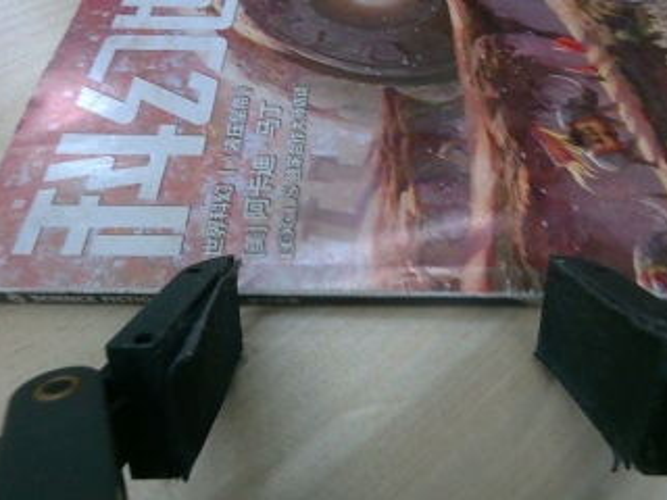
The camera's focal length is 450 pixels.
[request] Is the point at (467, 219) more in the foreground than the point at (447, 465)? Answer yes or no.
[reply] No.
[request] For this image, determine the depth of the magazine at (384, 157). Round it.
[reply] Roughly 12cm.
[request] Give the 3D distance separating the point at (534, 242) and the point at (455, 148). Round it.
[reply] Roughly 3cm.
[request] Tell me the distance from the viewpoint to the point at (111, 307). Round it.
[reply] Roughly 11cm.
[request] depth check: the point at (463, 92) beyond the point at (534, 242)? Answer yes or no.
[reply] Yes.
[request] Give me the depth of the point at (588, 86). Round it.
[reply] Roughly 14cm.
[request] Looking at this photo, what's the depth of the point at (455, 148)? Round it.
[reply] Roughly 12cm.
